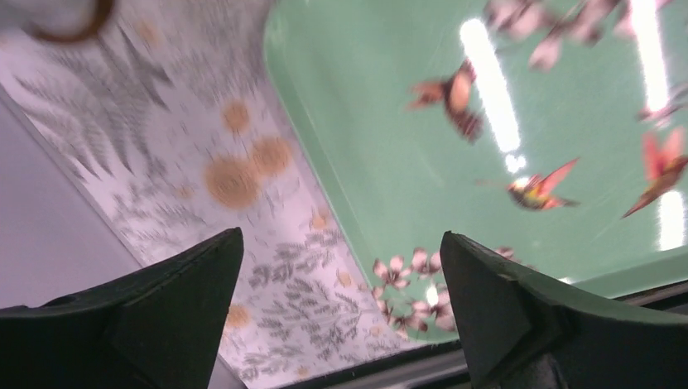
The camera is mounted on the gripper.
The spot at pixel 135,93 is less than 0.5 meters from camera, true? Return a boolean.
true
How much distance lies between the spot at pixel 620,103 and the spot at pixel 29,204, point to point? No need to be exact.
0.47 meters
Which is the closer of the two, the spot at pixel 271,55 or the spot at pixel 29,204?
the spot at pixel 271,55
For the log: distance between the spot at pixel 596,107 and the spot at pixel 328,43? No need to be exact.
0.19 meters
